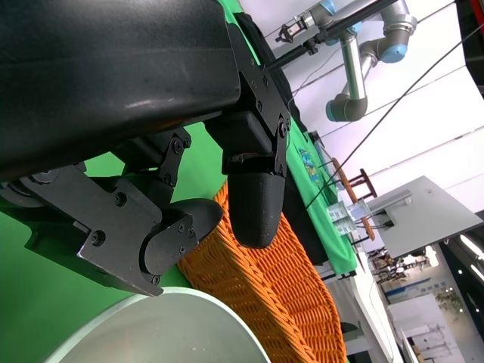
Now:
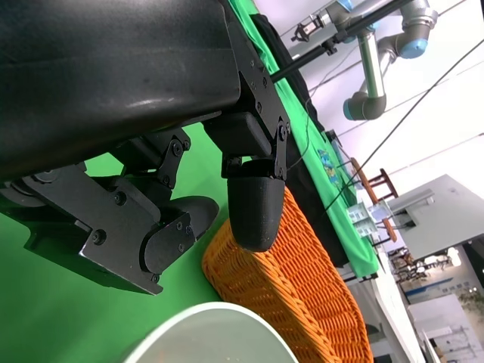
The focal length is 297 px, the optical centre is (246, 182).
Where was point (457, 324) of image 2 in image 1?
[433, 322]
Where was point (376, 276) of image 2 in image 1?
[354, 274]
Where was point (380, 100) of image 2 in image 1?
[361, 103]
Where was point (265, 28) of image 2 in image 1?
[248, 26]
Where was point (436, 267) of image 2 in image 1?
[415, 267]
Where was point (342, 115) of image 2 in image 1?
[324, 116]
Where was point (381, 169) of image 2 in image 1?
[361, 170]
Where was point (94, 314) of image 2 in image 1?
[56, 301]
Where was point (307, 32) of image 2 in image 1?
[291, 33]
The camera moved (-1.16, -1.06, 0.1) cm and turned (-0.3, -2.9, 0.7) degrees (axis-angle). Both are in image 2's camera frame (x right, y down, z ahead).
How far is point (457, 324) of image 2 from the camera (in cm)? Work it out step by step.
Match in image 1: (433, 322)
Lens distortion: small
Without the rotation = (433, 322) rotated by (0.3, 2.9, -0.7) degrees = (456, 322)
Disparity in y = 322 - 324 = -2 px, too small to triangulate
Depth by eye ≈ 489.9 cm
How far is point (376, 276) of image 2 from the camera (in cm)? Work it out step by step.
Match in image 1: (354, 274)
Lens distortion: small
Without the rotation = (354, 274) rotated by (0.3, 2.9, -0.7) degrees = (372, 273)
Disparity in x = 372 - 376 = -4 px, too small to triangulate
Depth by eye ≈ 91.5 cm
